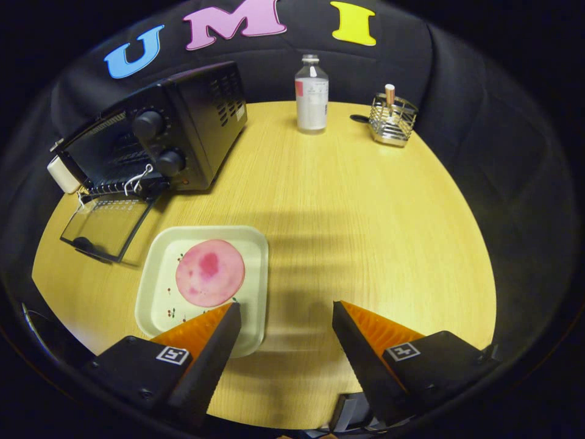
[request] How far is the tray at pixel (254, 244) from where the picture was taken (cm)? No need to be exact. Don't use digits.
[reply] twenty-two centimetres
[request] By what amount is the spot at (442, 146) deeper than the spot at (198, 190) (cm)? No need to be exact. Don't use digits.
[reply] thirty-three centimetres
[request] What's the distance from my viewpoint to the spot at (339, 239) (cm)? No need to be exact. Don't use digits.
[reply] twenty-one centimetres
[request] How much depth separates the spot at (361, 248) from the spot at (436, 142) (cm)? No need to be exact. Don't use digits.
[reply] forty-four centimetres
